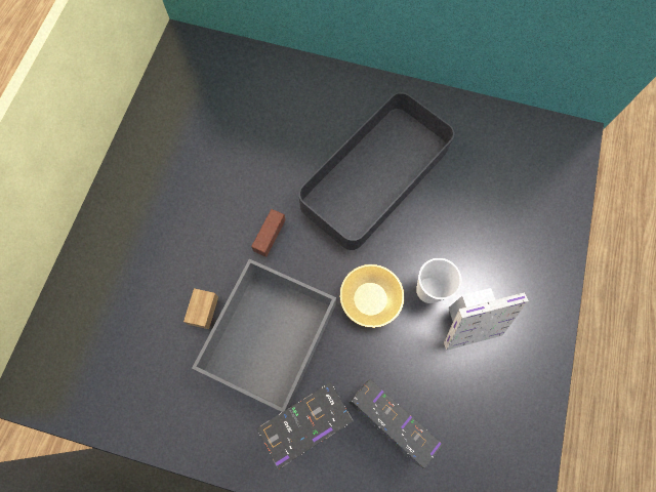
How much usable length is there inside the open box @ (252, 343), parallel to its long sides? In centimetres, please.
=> 21.0 cm
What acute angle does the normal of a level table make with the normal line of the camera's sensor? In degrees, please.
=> 18°
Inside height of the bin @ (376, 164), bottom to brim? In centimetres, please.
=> 5.7 cm
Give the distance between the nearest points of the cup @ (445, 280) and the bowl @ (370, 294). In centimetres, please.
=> 2.8 cm
